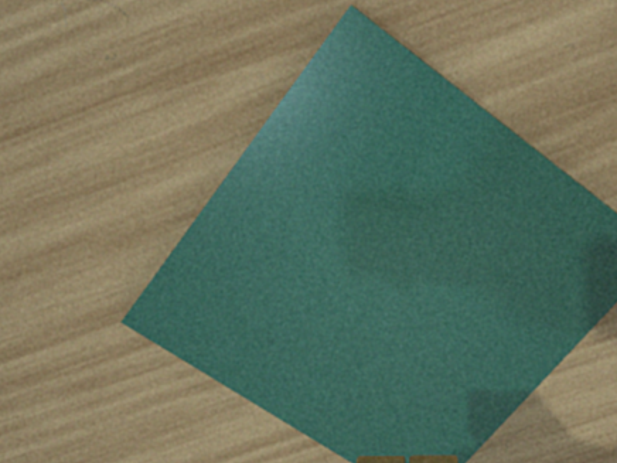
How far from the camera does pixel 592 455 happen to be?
0.202m

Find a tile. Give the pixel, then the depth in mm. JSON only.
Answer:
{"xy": [389, 261], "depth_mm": 182}

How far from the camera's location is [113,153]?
0.183m

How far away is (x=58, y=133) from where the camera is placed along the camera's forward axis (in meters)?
0.182

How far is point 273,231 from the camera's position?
0.181m

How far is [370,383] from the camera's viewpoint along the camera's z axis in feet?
0.638

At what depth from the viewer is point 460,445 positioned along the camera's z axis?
19.9cm

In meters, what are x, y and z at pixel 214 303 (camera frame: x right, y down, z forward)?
(-0.023, 0.018, 0.190)

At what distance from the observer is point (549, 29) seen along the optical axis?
162mm

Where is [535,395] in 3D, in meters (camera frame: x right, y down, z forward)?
(0.062, 0.045, 0.197)

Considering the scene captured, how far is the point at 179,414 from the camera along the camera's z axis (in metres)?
0.208
